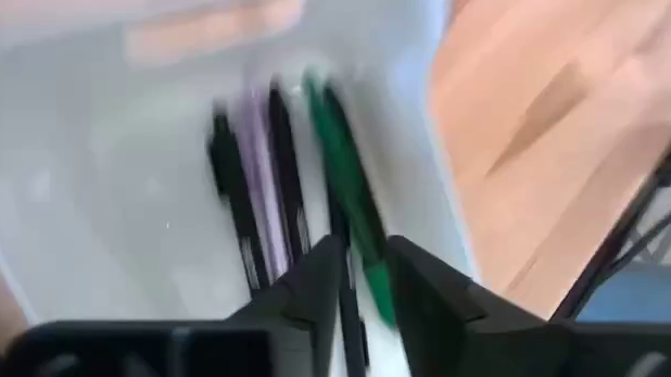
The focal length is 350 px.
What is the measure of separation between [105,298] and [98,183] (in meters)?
0.050

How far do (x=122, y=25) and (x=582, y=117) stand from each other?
0.293 m

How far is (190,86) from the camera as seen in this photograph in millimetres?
158

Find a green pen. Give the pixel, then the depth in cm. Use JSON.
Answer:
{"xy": [351, 189], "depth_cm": 18.5}

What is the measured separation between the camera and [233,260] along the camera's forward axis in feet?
0.554

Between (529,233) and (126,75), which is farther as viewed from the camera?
(529,233)

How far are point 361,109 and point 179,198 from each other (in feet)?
0.331

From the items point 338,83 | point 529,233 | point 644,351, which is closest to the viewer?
point 644,351

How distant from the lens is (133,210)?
0.152m

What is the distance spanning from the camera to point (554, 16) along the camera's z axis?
0.787ft

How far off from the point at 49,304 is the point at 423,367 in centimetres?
15.3

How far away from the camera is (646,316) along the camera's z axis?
0.986 feet

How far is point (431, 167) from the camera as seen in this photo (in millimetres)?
210

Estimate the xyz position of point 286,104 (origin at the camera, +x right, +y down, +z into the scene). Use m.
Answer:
(-0.024, -0.041, 0.173)

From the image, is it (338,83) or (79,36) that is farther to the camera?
(338,83)

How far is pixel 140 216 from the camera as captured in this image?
15.3 cm

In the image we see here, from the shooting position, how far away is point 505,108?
0.228 metres

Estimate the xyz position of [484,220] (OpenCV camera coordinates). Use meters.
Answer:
(0.097, 0.020, 0.227)
